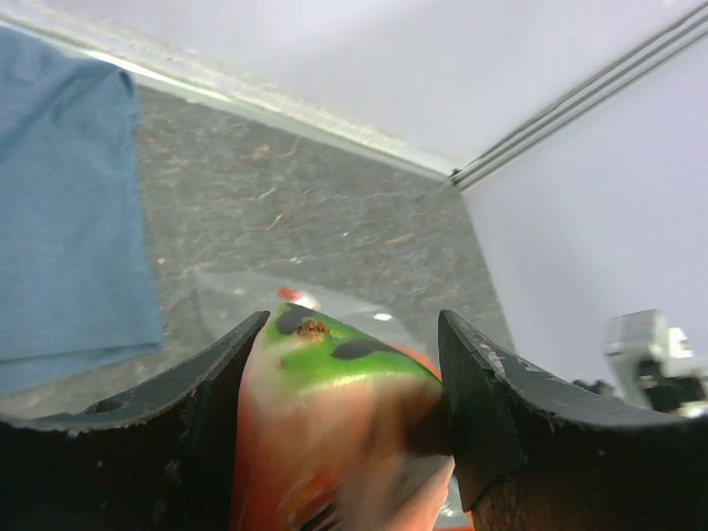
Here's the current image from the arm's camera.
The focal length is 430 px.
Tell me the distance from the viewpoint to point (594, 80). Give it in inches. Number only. 29.7
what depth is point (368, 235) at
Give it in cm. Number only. 65.8
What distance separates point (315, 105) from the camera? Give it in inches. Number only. 26.3
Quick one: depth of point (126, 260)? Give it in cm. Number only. 39.2
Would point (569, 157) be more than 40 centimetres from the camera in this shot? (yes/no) Yes.
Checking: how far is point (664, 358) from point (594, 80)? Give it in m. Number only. 0.725
